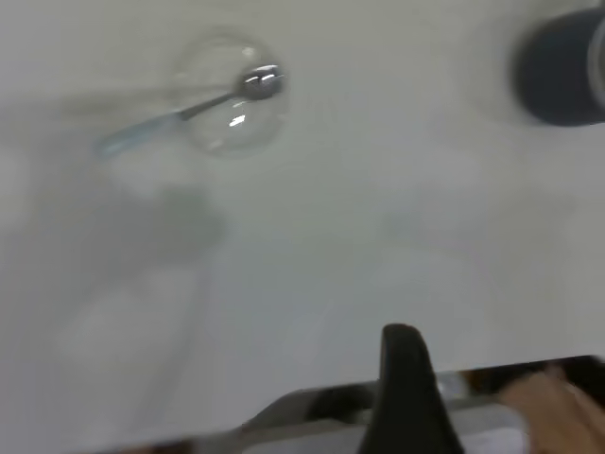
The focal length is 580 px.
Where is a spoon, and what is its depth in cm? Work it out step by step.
Location: (259, 84)
Opposite edges: (98, 143), (283, 75)
Apparent size = sqrt((283 - 98)^2 + (143 - 75)^2) = 197 px
Actual size ≈ 14.9 cm
Distance from the camera = focal length * actual size / apparent size = 580 * 14.9 / 197 = 43.9 cm
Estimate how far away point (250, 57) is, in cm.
44.9
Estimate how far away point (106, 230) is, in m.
0.430
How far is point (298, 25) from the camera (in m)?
0.458
